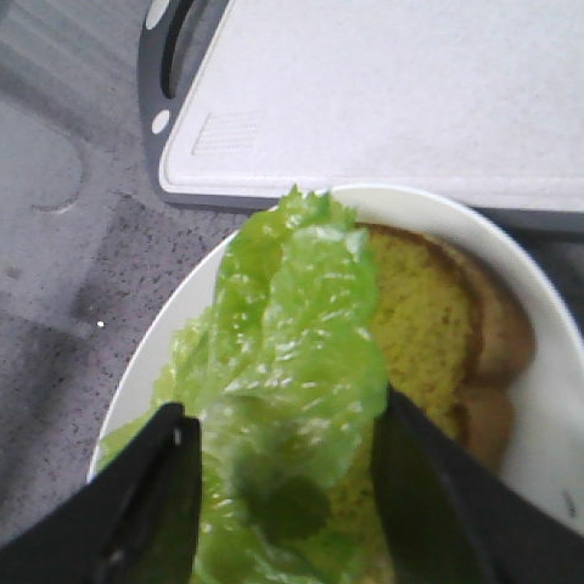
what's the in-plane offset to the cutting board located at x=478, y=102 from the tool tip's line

right: 6.2 cm; up: 5.6 cm

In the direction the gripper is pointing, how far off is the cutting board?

roughly 10.0 cm

